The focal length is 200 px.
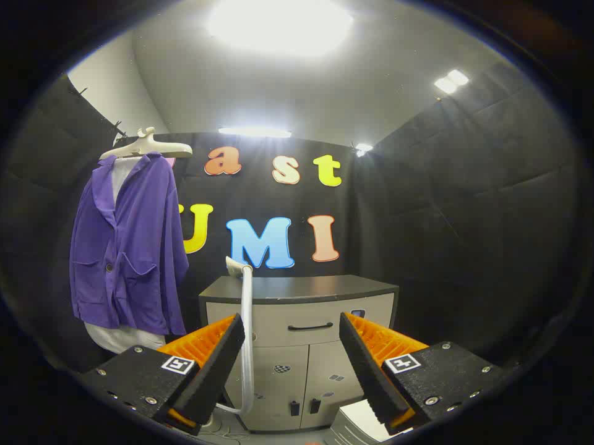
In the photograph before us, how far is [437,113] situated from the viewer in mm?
572

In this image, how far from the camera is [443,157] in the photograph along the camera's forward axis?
0.604 m

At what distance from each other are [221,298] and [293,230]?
2.297ft

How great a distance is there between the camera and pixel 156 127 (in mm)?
1988

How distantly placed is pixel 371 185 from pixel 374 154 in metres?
0.211

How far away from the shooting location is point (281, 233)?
1043 millimetres

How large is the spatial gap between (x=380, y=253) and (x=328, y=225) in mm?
333

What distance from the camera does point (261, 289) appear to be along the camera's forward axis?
50.8 centimetres

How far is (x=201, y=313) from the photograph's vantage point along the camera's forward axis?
374mm

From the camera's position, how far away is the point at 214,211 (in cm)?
100.0

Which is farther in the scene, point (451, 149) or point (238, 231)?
point (238, 231)

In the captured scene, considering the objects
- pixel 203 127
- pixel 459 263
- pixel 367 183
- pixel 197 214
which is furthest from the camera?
pixel 203 127

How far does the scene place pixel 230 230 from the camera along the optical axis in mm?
990

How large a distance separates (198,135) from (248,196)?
64.1 cm

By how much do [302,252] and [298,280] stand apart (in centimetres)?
38.4

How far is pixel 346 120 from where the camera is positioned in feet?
8.119

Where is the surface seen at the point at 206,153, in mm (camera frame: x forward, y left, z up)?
(1096, 552, 494)

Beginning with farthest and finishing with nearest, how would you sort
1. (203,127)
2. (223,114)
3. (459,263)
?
(203,127), (223,114), (459,263)

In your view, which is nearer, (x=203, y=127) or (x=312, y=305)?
(x=312, y=305)

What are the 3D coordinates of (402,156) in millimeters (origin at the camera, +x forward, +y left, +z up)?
(843, -513, 374)

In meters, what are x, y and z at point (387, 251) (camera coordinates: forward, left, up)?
(0.912, -0.444, -0.157)

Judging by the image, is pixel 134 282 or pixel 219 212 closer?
pixel 134 282

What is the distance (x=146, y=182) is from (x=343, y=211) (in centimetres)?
98.8
